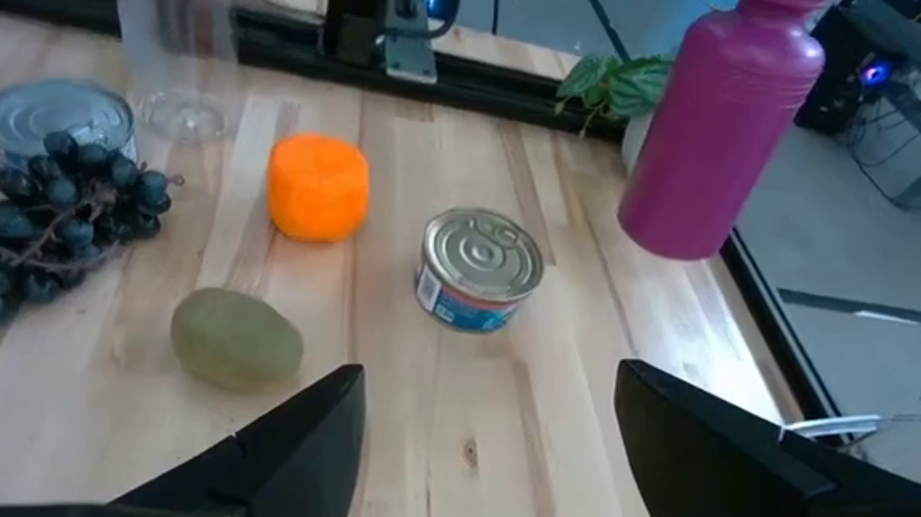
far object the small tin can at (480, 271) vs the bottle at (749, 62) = The small tin can.
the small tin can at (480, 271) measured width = 8.0 cm.
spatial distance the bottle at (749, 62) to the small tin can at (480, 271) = 19.0 cm.
